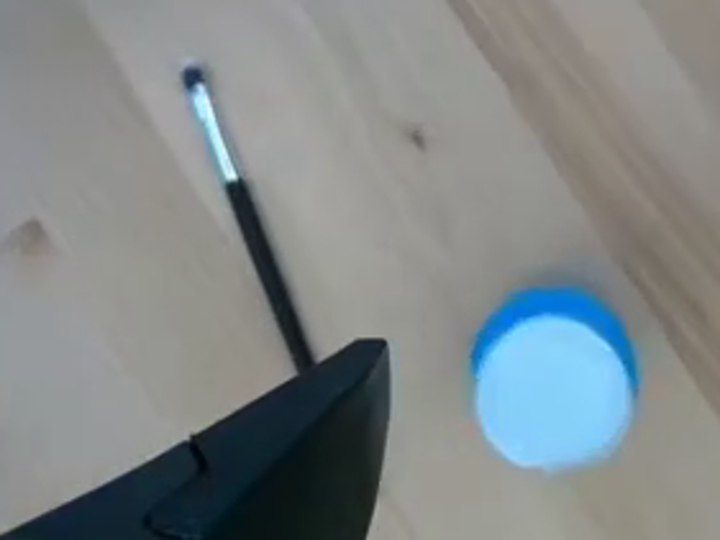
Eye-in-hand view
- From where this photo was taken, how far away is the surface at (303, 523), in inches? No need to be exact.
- It's 3 inches away.
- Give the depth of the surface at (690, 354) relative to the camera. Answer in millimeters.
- Approximately 228 millimeters.
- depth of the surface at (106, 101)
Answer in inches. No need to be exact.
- Depth: 10 inches.
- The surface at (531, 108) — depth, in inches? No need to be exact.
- About 9 inches.
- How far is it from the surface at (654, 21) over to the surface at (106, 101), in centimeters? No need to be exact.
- About 17 centimeters, straight-line.
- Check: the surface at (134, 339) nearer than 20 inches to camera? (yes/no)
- yes
